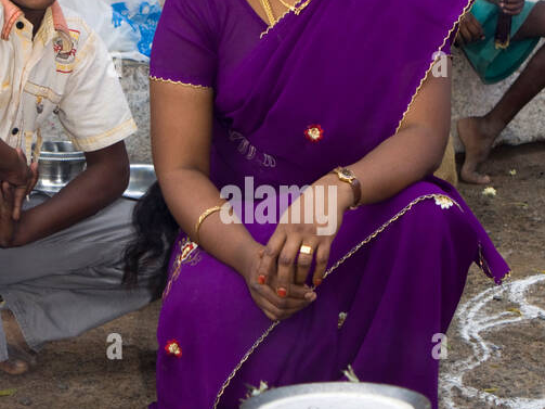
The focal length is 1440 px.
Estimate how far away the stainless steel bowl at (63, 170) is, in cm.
468.8
